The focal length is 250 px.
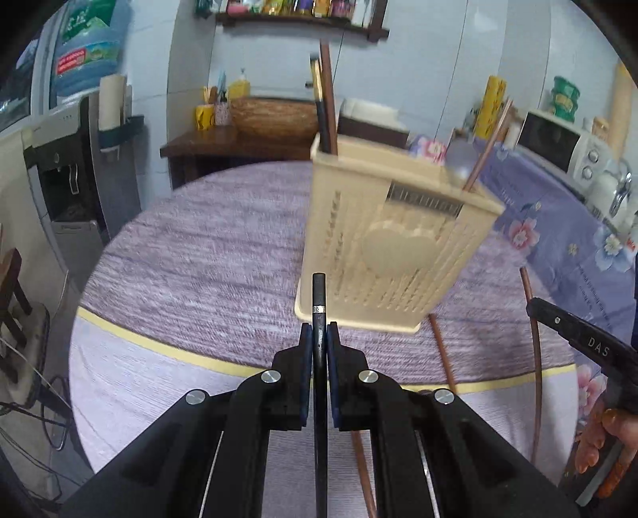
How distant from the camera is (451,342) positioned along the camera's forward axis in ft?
0.770

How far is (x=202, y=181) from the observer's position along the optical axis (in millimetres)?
419

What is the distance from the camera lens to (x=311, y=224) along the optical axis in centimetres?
16.1

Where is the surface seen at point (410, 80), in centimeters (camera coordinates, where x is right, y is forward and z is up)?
(44.5, 87.4, 91.4)

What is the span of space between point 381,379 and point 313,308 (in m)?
0.063

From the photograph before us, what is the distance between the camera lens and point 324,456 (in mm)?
92

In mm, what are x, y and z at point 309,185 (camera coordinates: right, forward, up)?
(-21, 465, 162)

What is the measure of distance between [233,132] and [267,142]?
20.4 centimetres

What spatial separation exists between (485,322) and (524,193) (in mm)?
735

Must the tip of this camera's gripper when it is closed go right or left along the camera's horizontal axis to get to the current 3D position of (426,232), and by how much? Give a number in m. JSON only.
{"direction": "right", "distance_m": 0.073}

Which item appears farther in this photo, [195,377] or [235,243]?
[235,243]

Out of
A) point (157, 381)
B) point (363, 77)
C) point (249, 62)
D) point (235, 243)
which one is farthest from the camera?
point (363, 77)

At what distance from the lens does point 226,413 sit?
0.211ft

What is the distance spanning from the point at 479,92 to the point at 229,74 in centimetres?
130.4

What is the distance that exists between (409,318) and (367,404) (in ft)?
0.573

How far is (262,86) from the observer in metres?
0.876

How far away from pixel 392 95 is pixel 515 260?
0.982 m

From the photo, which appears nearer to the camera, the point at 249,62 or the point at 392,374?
the point at 392,374

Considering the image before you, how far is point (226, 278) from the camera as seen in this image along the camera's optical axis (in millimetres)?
253

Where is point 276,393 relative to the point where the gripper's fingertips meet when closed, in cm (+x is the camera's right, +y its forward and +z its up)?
(-1.4, -5.6, -0.8)

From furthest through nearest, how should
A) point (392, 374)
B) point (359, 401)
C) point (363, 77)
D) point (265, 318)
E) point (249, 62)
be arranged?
point (363, 77) → point (249, 62) → point (265, 318) → point (392, 374) → point (359, 401)

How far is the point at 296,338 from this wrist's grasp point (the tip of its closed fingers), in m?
0.092

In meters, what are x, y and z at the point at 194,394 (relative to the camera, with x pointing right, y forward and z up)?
(-0.041, 0.064, -0.041)

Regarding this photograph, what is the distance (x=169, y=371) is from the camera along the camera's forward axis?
0.163 metres

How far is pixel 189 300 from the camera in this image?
0.221 m

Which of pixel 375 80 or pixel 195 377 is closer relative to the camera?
pixel 195 377

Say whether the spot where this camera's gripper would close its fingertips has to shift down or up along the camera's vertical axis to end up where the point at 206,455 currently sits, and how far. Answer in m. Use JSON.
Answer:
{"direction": "down", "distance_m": 0.021}
